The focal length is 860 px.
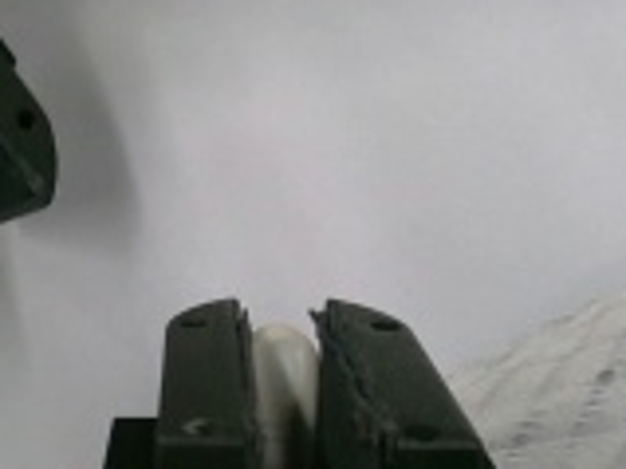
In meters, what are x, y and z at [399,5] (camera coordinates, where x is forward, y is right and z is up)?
(0.180, 0.017, 0.045)

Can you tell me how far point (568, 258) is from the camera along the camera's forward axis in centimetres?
14.8

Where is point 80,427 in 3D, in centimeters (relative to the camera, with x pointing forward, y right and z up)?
(12.3, -3.5, -2.9)

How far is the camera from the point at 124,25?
0.172 m

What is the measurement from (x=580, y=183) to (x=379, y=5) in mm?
55

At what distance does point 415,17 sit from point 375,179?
0.042m

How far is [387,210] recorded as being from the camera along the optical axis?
0.150 metres

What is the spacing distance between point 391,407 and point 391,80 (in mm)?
103

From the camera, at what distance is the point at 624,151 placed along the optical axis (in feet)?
0.530

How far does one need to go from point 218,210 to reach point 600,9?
0.090 meters

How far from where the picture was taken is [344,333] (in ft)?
0.294

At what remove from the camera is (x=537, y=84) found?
0.558 ft

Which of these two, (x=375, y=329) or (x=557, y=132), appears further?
(x=557, y=132)

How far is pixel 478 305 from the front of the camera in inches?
5.56

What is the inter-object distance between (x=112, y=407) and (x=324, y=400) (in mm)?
50

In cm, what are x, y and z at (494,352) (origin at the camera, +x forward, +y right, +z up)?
(13.6, 2.7, -1.9)

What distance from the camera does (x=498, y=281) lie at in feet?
0.472

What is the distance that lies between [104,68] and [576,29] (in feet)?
0.303

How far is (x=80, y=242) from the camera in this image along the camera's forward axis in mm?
142

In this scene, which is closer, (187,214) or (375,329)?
(375,329)
